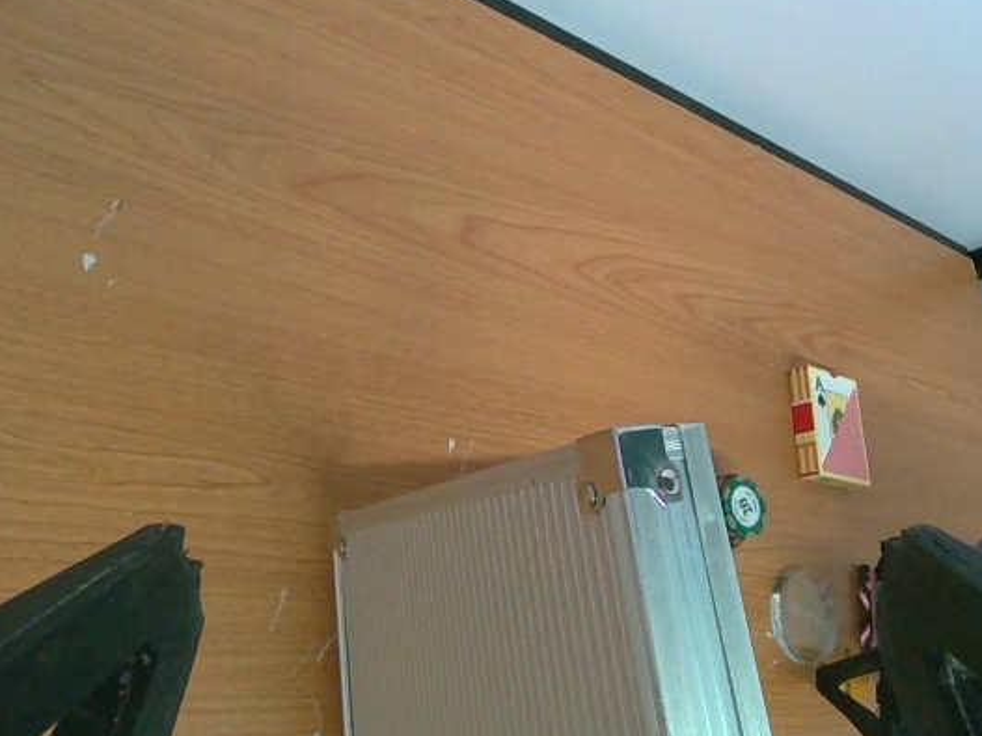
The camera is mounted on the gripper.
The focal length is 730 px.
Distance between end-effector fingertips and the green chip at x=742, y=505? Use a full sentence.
The green chip at x=742, y=505 sits 42.6cm from the gripper's fingertips.

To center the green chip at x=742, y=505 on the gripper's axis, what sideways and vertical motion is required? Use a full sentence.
The sideways and vertical offset from the gripper's axis to the green chip at x=742, y=505 is 13.7cm to the right and 25.2cm down.

